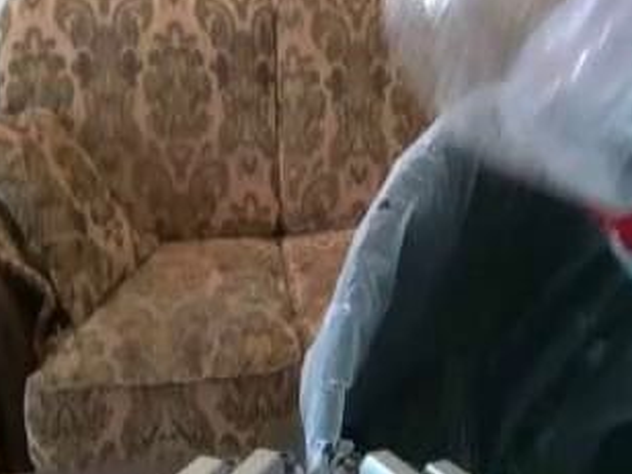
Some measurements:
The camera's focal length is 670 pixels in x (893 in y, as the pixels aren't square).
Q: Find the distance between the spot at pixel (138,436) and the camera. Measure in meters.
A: 1.3 metres.
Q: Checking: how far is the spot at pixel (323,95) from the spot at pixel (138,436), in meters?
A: 0.9 metres.
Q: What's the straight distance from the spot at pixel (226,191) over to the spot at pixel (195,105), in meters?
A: 0.2 metres.
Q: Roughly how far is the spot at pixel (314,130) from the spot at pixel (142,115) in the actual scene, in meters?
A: 0.5 metres.
